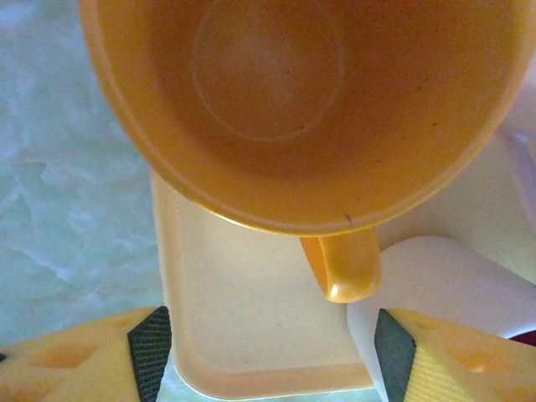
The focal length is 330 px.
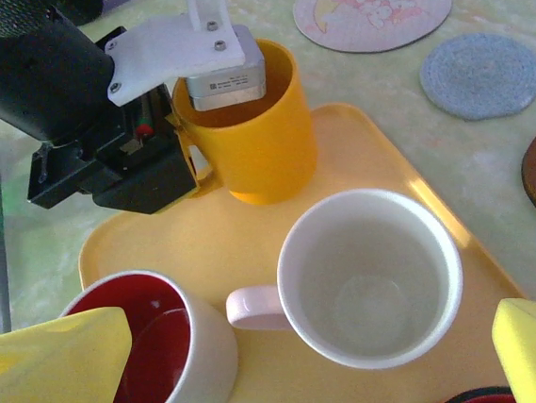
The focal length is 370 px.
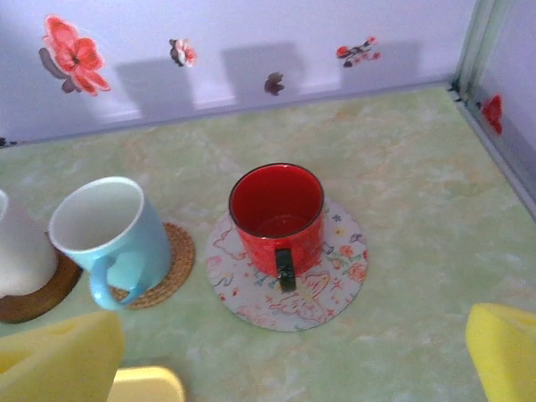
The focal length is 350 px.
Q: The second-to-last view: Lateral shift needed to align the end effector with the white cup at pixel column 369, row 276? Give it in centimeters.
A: 4.4cm to the right
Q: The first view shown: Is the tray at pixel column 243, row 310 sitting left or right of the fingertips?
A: left
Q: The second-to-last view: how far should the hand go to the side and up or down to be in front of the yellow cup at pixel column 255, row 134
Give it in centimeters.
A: 3.0cm to the left and 0.5cm up
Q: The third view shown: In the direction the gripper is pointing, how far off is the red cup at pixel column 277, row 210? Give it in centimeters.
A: approximately 27.2cm
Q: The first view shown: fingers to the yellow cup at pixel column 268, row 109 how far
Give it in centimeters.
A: approximately 8.8cm
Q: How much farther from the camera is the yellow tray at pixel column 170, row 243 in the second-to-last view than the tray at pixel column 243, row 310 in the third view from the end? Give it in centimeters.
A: 11.9cm
